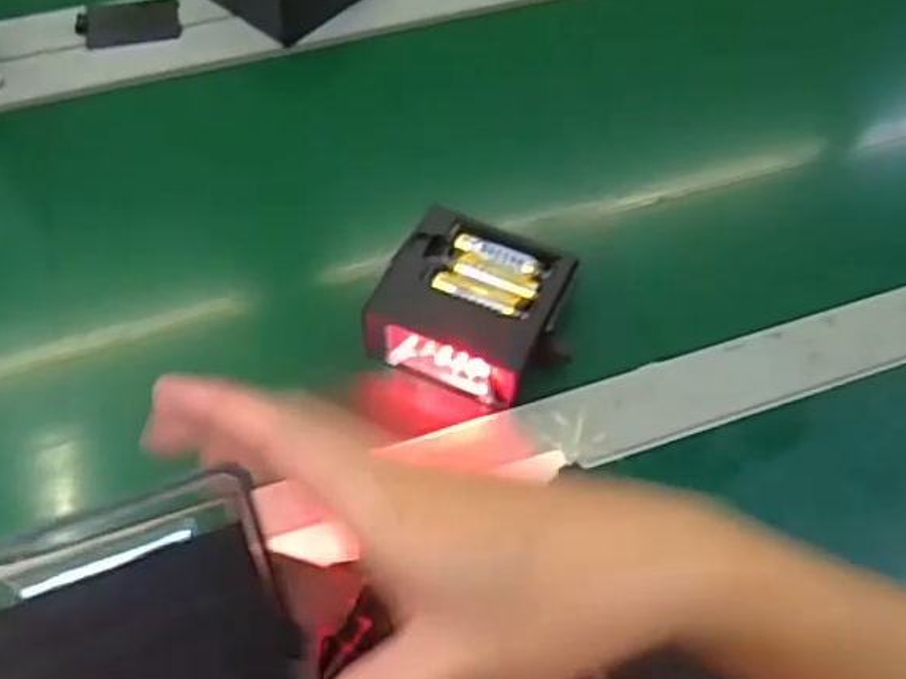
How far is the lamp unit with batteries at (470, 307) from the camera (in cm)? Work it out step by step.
Opposite edges: (381, 276), (564, 356)
Actual size: about 10.3 cm
Size in the image = sqrt((564 - 381)^2 + (356 - 276)^2) = 200 px
Focal length: about 890 px
Depth = focal length * actual size / size in the image = 890 * 10.3 / 200 = 45.8 cm
